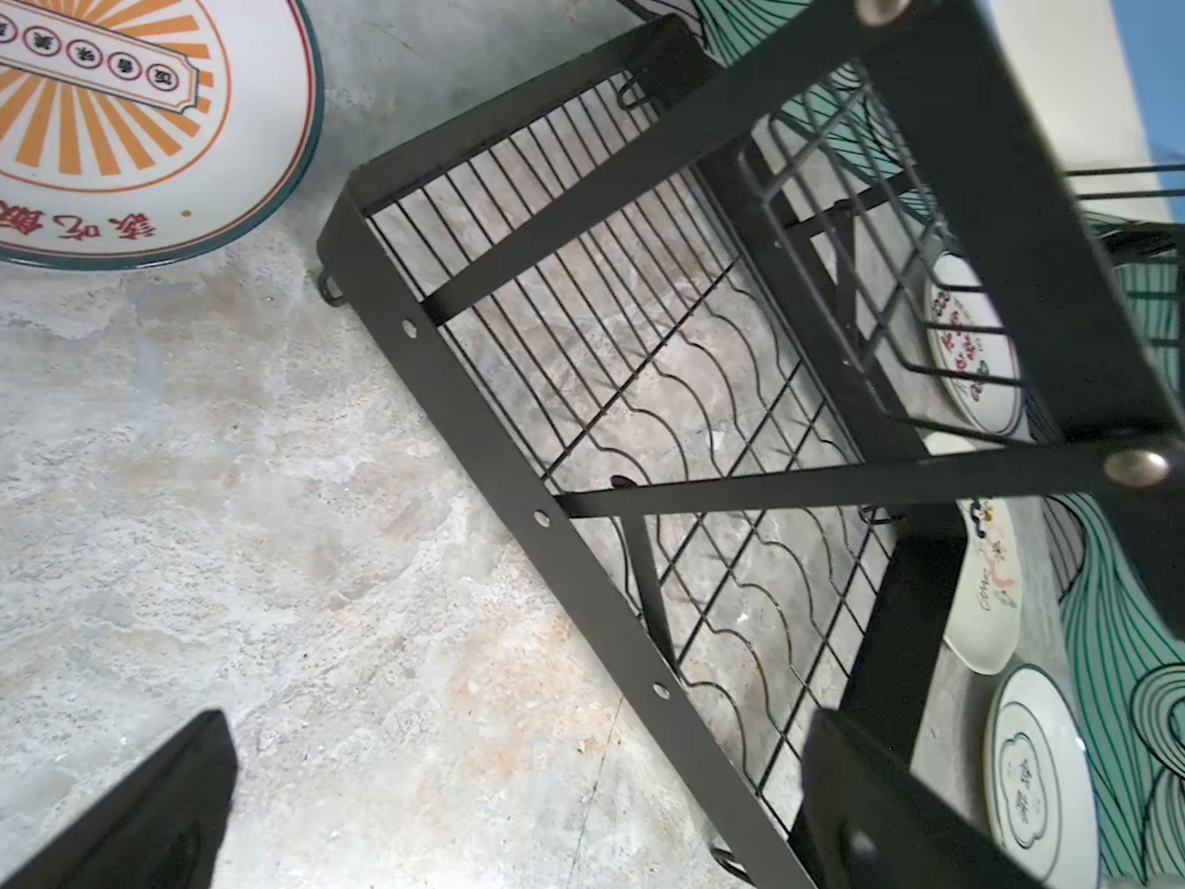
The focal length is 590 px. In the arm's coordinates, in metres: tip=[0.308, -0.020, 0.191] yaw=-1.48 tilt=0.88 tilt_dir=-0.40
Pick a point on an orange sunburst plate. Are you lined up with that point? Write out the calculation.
Orange sunburst plate: at (32, 36)
Where the gripper would land, going straight down: (291, 641)
Gap right in the image ≈ -0.125 m
Gap up in the image ≈ 0.224 m
Image right, in the arm's axes = (cos(yaw), sin(yaw)) = (cos(-1.48), sin(-1.48)) = (0.091, -0.996)
Image up, in the arm's axes = (-sin(yaw), cos(yaw)) = (0.996, 0.091)
Move = gap right × image right + gap up × image up = -0.125 × (0.091, -0.996) + 0.224 × (0.996, 0.091) = (0.212, 0.145) m
New position = tip + move = (0.308, -0.020) + (0.212, 0.145) = (0.520, 0.125) m
Length of the move = √(0.212² + 0.145²) = 0.257 m
Lined up (within 0.02 m)? 0.257 ≥ 0.02, so no
